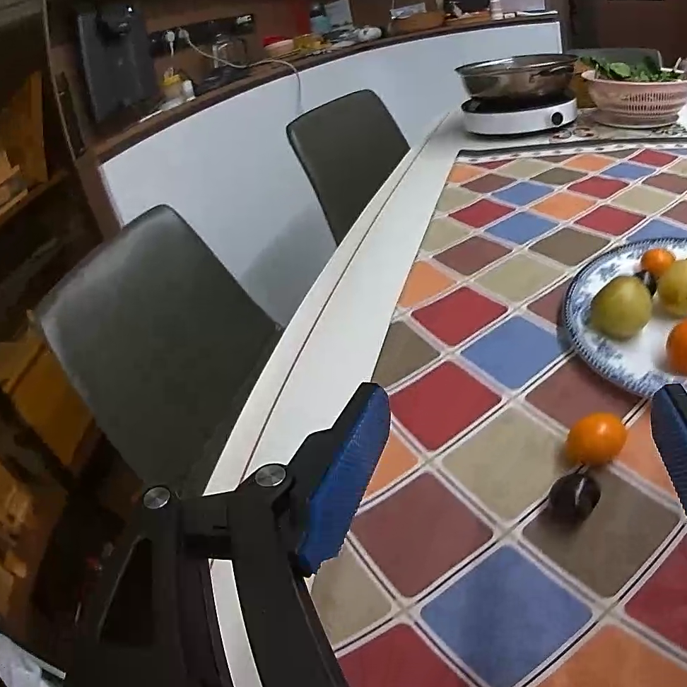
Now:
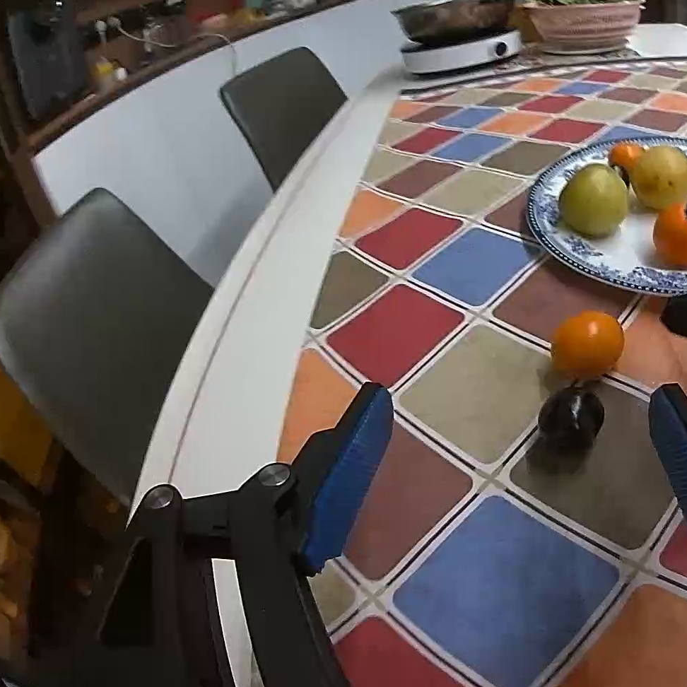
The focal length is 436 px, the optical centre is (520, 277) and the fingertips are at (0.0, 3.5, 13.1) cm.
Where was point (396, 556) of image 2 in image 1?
[427, 581]
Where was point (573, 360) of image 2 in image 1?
[583, 449]
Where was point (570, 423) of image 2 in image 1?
[572, 500]
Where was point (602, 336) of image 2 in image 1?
[608, 434]
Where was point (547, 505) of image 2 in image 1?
[547, 557]
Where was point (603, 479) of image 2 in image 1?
[592, 544]
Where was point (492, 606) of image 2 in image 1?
[494, 626]
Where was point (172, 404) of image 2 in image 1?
[238, 437]
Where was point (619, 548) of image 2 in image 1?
[596, 595]
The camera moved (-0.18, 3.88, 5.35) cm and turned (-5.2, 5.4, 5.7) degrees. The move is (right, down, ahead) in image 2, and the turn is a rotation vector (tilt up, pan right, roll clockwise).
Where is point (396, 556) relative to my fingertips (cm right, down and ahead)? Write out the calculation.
Same point in image 1: (427, 581)
Lens distortion: too large to triangulate
Depth by eye ~ 15.1 cm
Right of the camera ~ -5.2 cm
Down from the camera ~ 11.8 cm
From the fingertips = (right, down, depth) - fingertips = (-5.2, 11.8, 15.1) - (0.0, 3.5, 13.1) = (-5.2, 8.3, 2.0) cm
Between the fingers? no
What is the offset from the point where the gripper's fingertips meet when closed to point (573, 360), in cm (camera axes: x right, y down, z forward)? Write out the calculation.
Same point in image 1: (583, 449)
Lens distortion: too large to triangulate
Depth by eye ~ 19.9 cm
Right of the camera = (x - centre x) * depth / focal length = (573 - 520) * 19.9 / 436 = 2.4 cm
Down from the camera = (y - centre y) * depth / focal length = (360 - 277) * 19.9 / 436 = 3.8 cm
From the fingertips = (right, down, depth) - fingertips = (2.4, 3.8, 19.9) - (0.0, 3.5, 13.1) = (2.4, 0.3, 6.8) cm
Between the fingers? no
